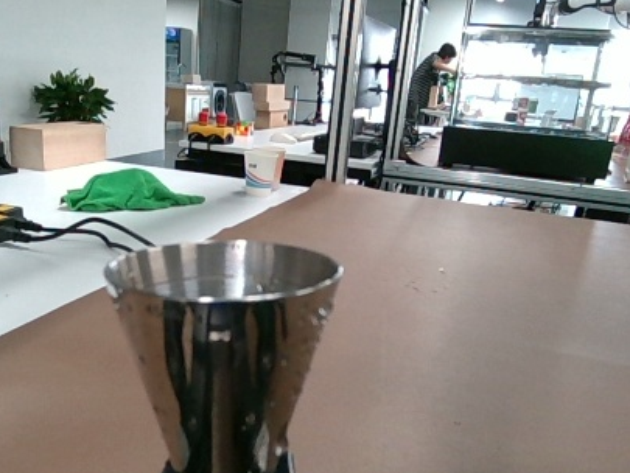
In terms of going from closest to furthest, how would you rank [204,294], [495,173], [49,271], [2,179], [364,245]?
[204,294] → [49,271] → [364,245] → [2,179] → [495,173]

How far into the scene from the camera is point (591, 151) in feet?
6.102

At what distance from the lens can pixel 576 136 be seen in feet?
6.201

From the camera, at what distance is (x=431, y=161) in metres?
2.074

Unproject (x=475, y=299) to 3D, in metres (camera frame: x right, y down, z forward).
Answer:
(0.181, 0.072, 0.696)

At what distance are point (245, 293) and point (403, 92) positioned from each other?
2111 mm

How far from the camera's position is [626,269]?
0.895m

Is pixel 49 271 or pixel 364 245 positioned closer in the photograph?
pixel 49 271

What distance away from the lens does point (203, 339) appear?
3.87 inches

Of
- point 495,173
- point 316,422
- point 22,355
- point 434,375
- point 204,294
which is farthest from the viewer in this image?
point 495,173

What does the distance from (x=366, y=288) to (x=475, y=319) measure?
12.7 centimetres

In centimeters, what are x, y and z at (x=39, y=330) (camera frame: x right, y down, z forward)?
(-23.8, 8.1, 49.9)

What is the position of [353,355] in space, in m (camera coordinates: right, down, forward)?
(0.033, 0.102, 0.516)

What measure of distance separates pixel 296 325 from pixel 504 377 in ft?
1.460

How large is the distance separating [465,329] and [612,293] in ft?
0.916

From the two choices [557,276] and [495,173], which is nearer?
[557,276]

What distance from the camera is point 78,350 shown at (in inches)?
18.50

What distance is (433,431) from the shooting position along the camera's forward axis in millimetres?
411

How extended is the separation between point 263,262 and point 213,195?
3.553 feet

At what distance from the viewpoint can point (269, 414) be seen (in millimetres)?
109

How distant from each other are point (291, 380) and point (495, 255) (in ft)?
2.730

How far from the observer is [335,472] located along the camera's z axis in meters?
0.354

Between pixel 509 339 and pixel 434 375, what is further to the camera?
pixel 509 339
